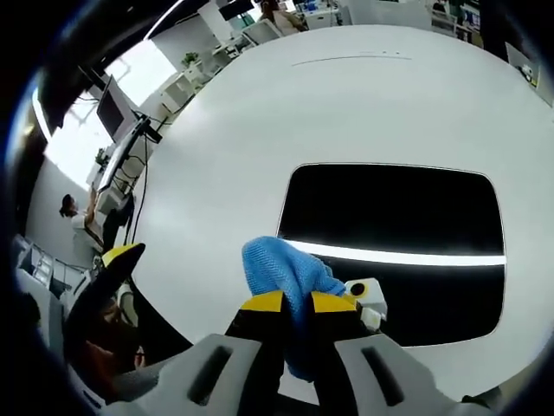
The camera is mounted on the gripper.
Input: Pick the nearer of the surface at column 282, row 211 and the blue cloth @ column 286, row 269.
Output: blue cloth @ column 286, row 269
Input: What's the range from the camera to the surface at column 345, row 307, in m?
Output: 0.08
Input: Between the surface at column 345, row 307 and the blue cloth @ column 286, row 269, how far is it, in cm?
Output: 4
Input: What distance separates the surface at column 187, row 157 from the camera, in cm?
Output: 33
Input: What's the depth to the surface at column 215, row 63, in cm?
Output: 227
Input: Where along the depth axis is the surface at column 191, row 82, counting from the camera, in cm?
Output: 240
